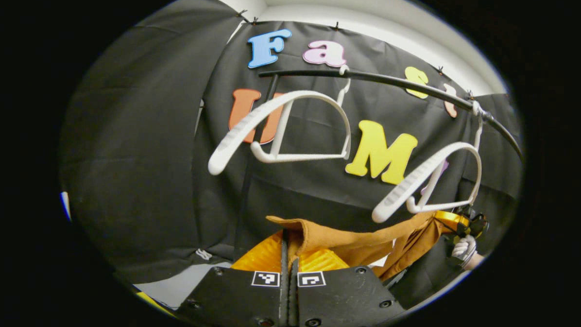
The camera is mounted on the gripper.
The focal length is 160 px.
Roughly how far is the spot at pixel column 343, row 89 from the spot at pixel column 227, row 62 in the actual scene, in cm?
That's roughly 74.4 centimeters.
closest to cam between the spot at pixel column 409, row 138 and the spot at pixel column 343, row 89?
the spot at pixel column 343, row 89
What's the straight distance from the spot at pixel column 347, row 200 over to the spot at pixel column 285, row 272, in cm?
Just about 67.5 centimeters.
How much farther from the camera is the spot at pixel column 347, row 200 than the spot at pixel column 351, row 274, in cm?
It's 62.0 centimeters deeper.
quick q: the spot at pixel column 285, row 272 under 13 centimeters from the cam? Write 1 for yes and 0 for no.
1
What's the range from the camera to the spot at pixel column 331, row 91, in cm?
Somewhere near 62.3 centimeters.
what is distance of the spot at pixel column 227, row 62 to the camera
Use cm.
The camera is 61.9 centimeters from the spot at pixel column 227, row 62.
Give the 3D distance separating the spot at pixel column 409, row 138 and the spot at pixel column 331, row 91. Use cm.
Around 44.7 centimeters.
